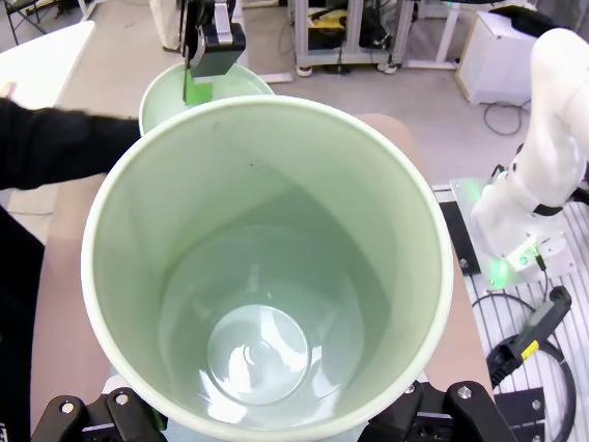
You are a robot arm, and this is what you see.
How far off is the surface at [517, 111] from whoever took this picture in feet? Approx. 6.5 ft.
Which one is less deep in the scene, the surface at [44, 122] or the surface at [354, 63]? The surface at [44, 122].
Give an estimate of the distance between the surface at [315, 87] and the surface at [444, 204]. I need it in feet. Approx. 5.0 ft.
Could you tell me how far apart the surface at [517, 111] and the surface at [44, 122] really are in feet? Approx. 7.8 ft.
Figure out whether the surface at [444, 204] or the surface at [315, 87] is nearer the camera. The surface at [444, 204].
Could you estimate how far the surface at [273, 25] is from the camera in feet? Approx. 7.8 ft.
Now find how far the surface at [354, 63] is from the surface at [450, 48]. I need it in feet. Approx. 2.3 ft.
